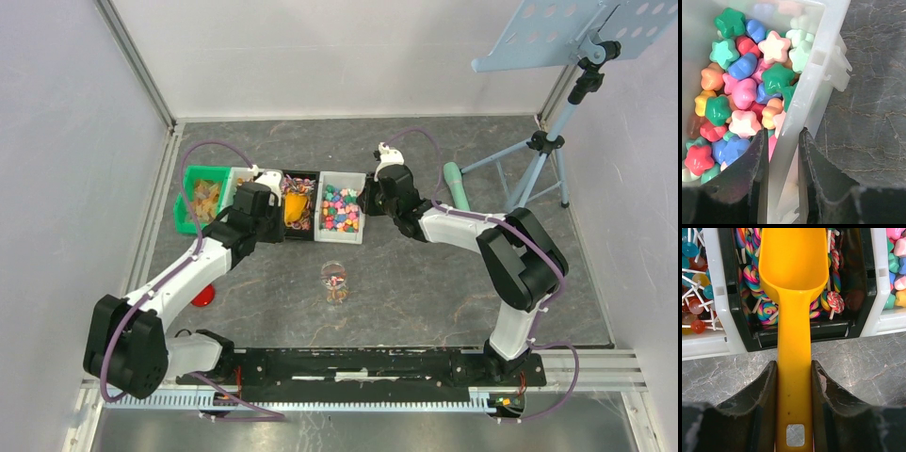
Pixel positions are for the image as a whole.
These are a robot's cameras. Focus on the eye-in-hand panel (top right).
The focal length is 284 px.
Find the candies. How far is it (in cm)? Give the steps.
Pixel: (744, 90)
Edge pixels: (736, 105), (754, 80)
Apparent span = sqrt((754 - 736)^2 + (105 - 80)^2) = 31 px
Real span: about 2.3 cm
Depth = focal length * real span / apparent span = 284 * 2.3 / 31 = 21.1 cm
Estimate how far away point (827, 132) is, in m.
0.21
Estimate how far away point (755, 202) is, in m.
0.07
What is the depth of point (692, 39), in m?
0.20
